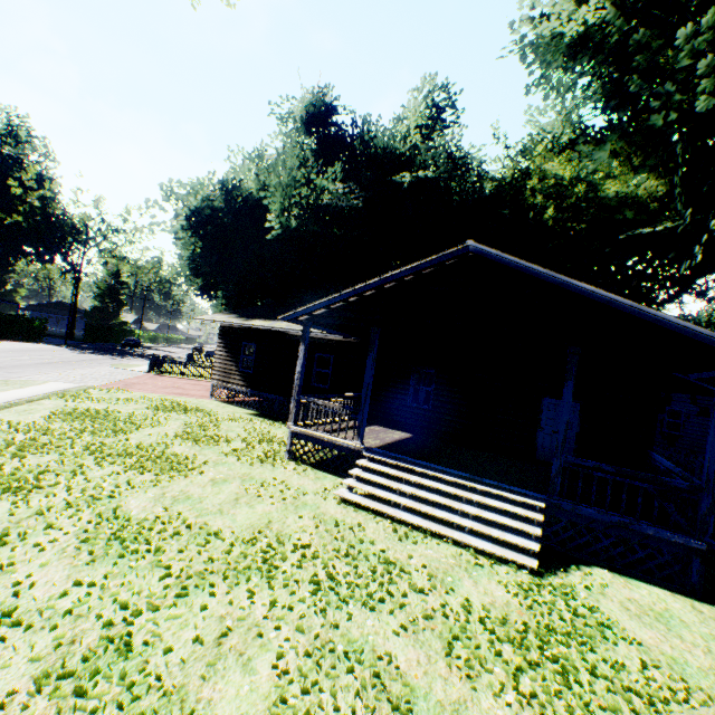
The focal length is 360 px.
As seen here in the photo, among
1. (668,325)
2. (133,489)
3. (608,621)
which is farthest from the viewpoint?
(133,489)

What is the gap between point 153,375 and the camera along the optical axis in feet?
89.4

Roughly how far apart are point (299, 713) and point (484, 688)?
82.5 inches

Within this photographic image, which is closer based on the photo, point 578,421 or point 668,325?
point 668,325

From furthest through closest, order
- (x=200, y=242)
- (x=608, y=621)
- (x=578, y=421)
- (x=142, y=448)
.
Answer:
1. (x=200, y=242)
2. (x=578, y=421)
3. (x=142, y=448)
4. (x=608, y=621)

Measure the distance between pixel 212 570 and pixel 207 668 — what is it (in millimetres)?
1648

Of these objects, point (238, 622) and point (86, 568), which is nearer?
point (238, 622)

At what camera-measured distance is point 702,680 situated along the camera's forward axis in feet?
15.3

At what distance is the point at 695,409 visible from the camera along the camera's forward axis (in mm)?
21500

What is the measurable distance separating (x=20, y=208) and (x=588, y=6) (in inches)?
2612

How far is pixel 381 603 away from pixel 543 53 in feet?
89.1

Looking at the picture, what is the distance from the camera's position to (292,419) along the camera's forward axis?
11.5 meters

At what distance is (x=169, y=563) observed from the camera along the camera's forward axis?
5.27 m

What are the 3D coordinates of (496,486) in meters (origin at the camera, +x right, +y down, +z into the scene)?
(3.26, 3.02, 8.37)

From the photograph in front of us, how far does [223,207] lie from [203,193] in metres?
1.34

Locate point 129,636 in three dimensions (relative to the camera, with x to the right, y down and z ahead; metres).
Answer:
(-2.56, 3.13, 4.01)

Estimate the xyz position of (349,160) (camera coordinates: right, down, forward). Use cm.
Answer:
(-61, -1428, 2589)

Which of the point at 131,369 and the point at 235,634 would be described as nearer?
the point at 235,634

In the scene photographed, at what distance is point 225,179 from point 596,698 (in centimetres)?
2756

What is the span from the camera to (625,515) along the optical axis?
7820 mm

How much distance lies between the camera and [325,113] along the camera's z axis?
23469 mm

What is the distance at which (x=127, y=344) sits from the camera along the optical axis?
58.1 metres

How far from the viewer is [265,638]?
427cm
